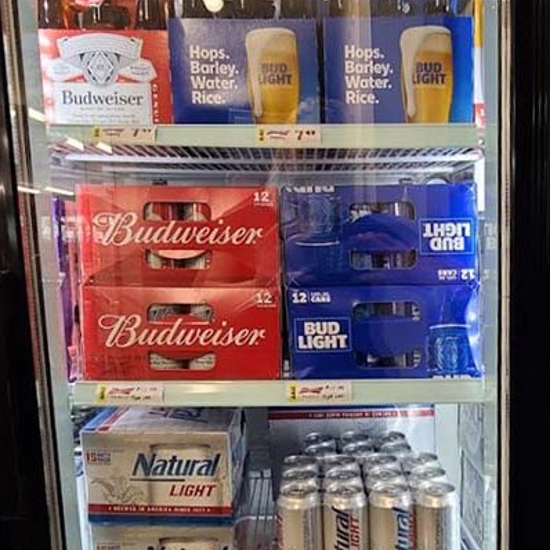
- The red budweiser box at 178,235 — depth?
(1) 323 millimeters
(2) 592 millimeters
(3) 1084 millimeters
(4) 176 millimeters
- 3
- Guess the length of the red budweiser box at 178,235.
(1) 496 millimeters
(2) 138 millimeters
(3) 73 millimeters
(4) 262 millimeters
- 4
